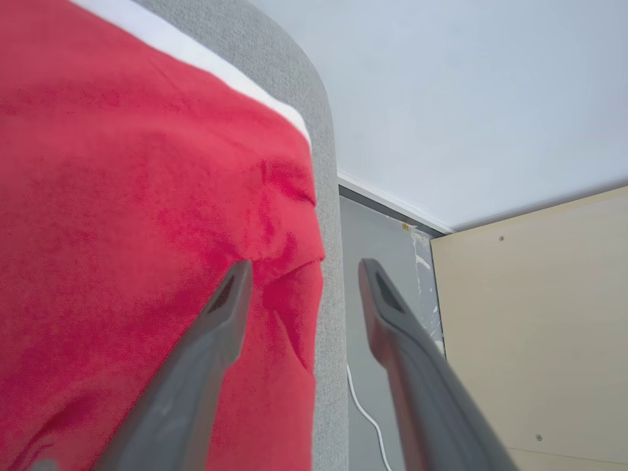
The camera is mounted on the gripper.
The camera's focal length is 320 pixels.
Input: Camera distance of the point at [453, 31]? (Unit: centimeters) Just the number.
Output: 40.6
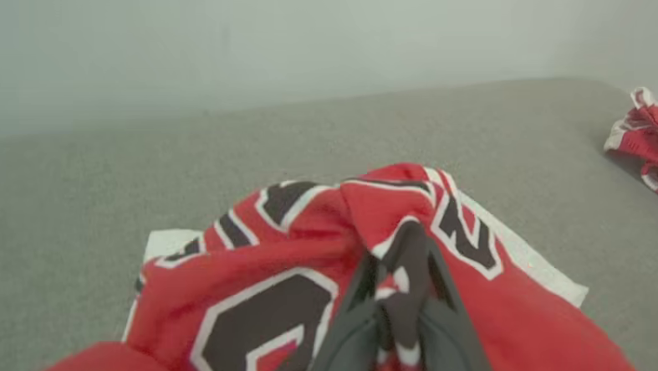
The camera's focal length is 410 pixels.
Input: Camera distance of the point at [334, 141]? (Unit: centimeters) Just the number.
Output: 30.3
